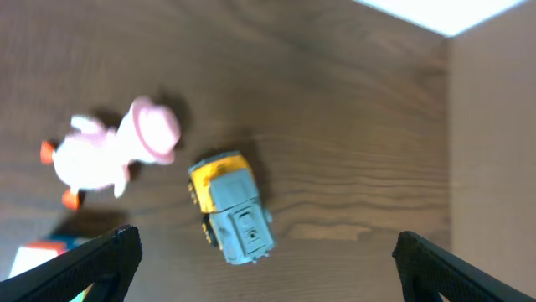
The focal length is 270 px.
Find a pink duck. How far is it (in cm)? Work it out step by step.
Position in the image: (113, 151)
Opposite edges: (60, 179), (168, 108)
Size in the image = √((168 − 60)² + (179 − 108)²) = 129 px
Physical size ≈ 10.8 cm
Distance from the camera = focal length × physical size / size in the image = 270 × 10.8 / 129 = 22.6 cm
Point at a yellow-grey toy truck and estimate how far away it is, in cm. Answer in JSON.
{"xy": [233, 220], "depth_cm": 23.6}
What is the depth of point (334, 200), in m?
0.35
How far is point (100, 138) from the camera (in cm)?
23.5
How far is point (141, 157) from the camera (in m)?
0.25
